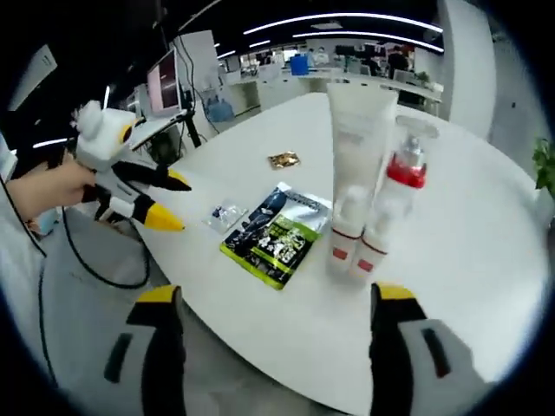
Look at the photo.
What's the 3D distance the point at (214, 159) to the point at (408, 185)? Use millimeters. about 454 millimeters
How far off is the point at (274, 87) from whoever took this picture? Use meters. about 2.367 meters
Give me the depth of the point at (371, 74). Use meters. about 2.605 meters
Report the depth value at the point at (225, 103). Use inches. about 116.0 inches
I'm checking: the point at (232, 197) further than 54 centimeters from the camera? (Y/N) N
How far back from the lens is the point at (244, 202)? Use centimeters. about 31.9 centimeters
